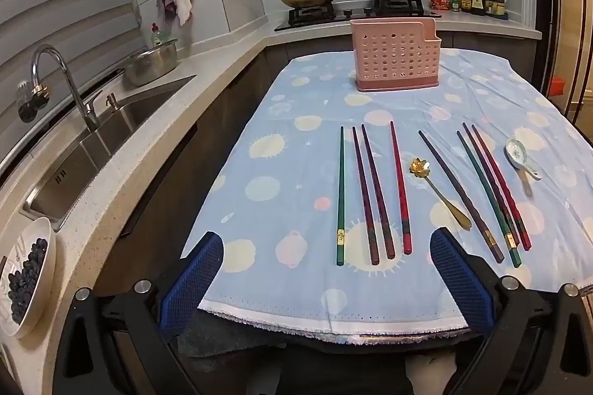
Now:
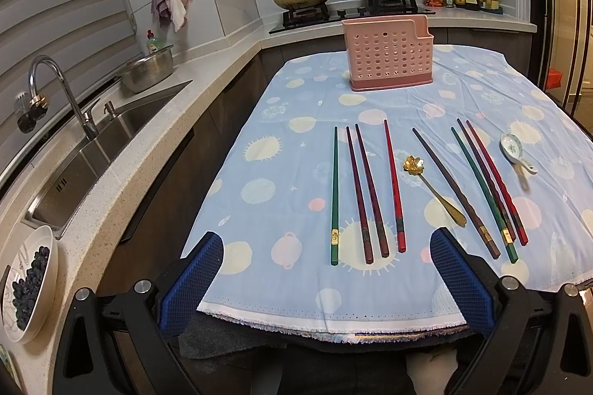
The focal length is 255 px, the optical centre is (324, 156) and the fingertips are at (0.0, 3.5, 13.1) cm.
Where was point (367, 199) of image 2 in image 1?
[373, 200]
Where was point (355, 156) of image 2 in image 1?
[361, 156]
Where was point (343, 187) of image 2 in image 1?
[349, 187]
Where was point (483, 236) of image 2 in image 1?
[488, 240]
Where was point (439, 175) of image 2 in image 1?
[445, 178]
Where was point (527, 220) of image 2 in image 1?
[530, 225]
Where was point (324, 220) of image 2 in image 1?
[330, 219]
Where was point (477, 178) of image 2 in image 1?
[482, 182]
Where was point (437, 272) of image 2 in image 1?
[438, 273]
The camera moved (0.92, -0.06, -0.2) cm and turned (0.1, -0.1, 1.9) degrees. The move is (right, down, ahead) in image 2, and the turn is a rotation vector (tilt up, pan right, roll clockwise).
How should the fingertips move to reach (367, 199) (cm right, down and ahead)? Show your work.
Match in image 1: (373, 200)
Lens distortion: small
Corrected for the turn = (373, 200) rotated by (-0.1, 0.1, -1.9) degrees = (375, 199)
Disparity in x = 375 - 367 = 8 px, too small to triangulate
Depth: about 29.0 cm
Right of the camera: about 5.0 cm
Down from the camera: about 5.0 cm
From the fingertips = (right, down, depth) - fingertips = (5.0, 5.0, 29.0) - (0.0, 3.5, 13.1) = (5.0, 1.5, 15.9) cm
Between the fingers? no
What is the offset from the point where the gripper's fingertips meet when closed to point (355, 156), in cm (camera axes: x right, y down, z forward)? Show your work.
Match in image 1: (361, 156)
Lens distortion: small
Corrected for the turn = (361, 156) rotated by (-0.1, 0.1, -1.9) degrees = (361, 155)
Disparity in x = 361 - 355 = 6 px, too small to triangulate
Depth: about 35.5 cm
Right of the camera = (x - centre x) * depth / focal length = (355 - 324) * 35.5 / 255 = 4.3 cm
Down from the camera = (y - centre y) * depth / focal length = (156 - 156) * 35.5 / 255 = 0.0 cm
From the fingertips = (right, down, depth) - fingertips = (4.3, 0.0, 35.5) - (0.0, 3.5, 13.1) = (4.3, -3.5, 22.4) cm
Between the fingers? no
